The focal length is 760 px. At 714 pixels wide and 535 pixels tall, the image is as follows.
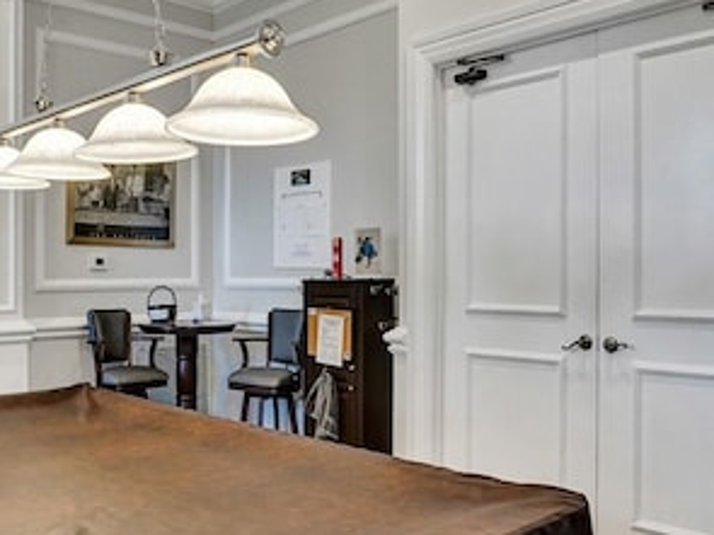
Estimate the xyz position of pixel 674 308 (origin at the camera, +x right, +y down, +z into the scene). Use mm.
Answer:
(1149, 160, 3076)

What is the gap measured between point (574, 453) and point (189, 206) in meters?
3.36

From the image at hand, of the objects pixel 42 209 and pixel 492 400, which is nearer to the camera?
pixel 492 400

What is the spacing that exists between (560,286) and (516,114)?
0.78 m

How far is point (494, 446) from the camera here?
11.6ft

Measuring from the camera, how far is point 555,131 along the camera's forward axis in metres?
3.42

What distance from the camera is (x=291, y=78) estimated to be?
17.2 ft

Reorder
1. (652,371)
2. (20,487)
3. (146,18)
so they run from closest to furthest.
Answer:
(20,487) < (652,371) < (146,18)

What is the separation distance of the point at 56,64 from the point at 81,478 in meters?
3.78

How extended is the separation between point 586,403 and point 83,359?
3128mm

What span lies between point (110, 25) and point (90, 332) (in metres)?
2.13

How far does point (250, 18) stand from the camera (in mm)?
5492

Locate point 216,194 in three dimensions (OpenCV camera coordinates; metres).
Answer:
(-1.07, -0.54, 5.65)

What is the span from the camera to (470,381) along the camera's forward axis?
11.9 ft

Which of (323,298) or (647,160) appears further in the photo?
(323,298)

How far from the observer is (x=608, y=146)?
10.7ft

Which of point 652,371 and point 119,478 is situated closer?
point 119,478

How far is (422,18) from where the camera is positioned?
3762 millimetres

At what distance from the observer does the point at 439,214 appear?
3.72m

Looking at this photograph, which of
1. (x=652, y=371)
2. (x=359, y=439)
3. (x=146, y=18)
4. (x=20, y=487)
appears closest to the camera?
(x=20, y=487)

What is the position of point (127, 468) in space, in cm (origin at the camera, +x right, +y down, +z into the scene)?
(-59, 52, 188)

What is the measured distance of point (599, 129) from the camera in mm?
3280

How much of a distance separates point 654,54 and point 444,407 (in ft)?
5.62
